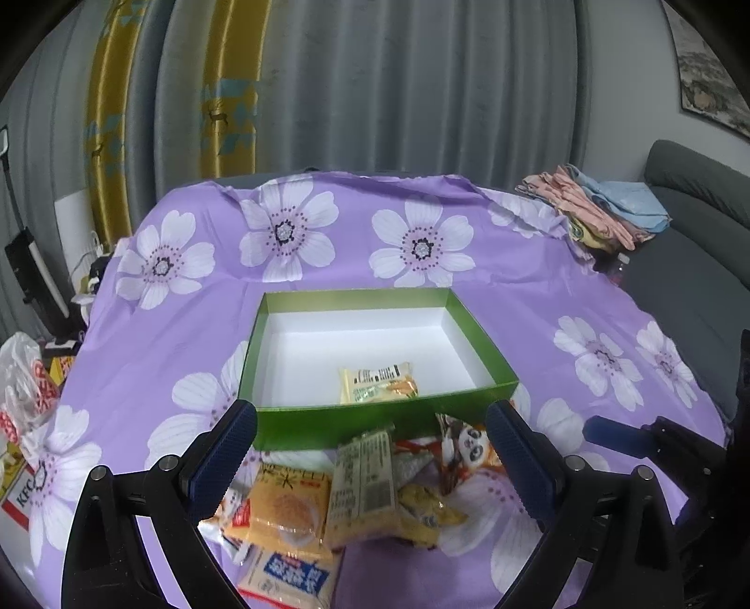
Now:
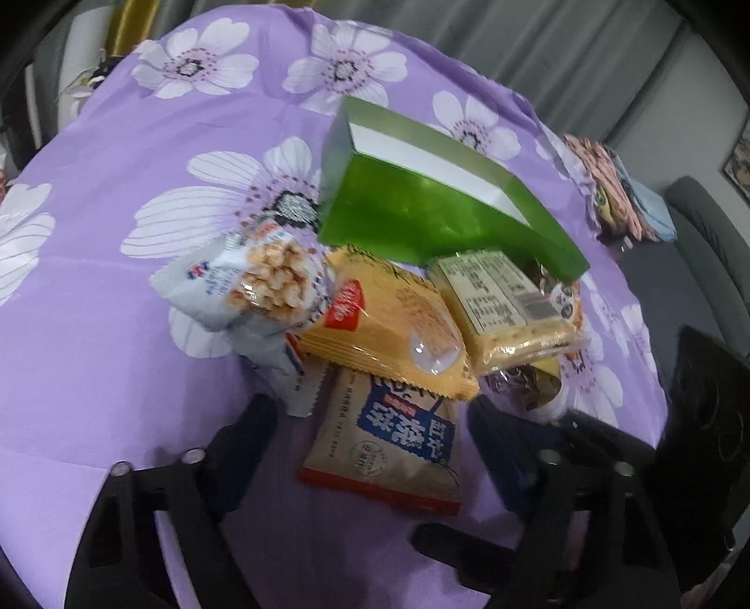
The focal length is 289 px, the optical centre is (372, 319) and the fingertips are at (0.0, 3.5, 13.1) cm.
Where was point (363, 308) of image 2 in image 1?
[250, 515]
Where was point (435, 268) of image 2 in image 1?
[336, 454]
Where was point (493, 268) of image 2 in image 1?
[366, 455]
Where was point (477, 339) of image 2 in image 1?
[326, 526]
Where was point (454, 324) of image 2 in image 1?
[319, 513]
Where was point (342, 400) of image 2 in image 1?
[257, 558]
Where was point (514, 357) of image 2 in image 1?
[343, 541]
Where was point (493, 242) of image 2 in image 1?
[388, 418]
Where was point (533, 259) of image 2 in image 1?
[432, 415]
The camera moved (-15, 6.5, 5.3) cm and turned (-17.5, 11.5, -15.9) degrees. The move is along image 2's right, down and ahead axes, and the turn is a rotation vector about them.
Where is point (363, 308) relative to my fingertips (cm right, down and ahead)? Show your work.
Match in image 1: (250, 515)
Lens distortion: too large to triangulate
Depth by eye ~ 11.8 cm
Right of the camera = (x - centre x) * depth / focal length = (363 - 372) * 11.8 / 289 = -0.4 cm
Down from the camera = (y - centre y) * depth / focal length = (308 - 319) * 11.8 / 289 = -0.4 cm
From the fingertips = (right, down, depth) - fingertips = (-0.4, -0.4, 11.8) - (0.0, 3.5, 13.1) = (-0.4, -3.9, -1.3) cm
Is that point where the fingertips would close? no
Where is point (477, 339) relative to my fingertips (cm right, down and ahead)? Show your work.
Match in image 1: (326, 526)
Lens distortion: too large to triangulate
Depth by eye ~ 13.3 cm
Right of the camera ~ 5.1 cm
Down from the camera ~ 1.0 cm
From the fingertips = (right, down, depth) - fingertips = (5.1, 1.0, 13.3) - (0.0, 3.5, 13.1) = (5.1, -2.5, 0.2) cm
Is that point where the fingertips would close? no
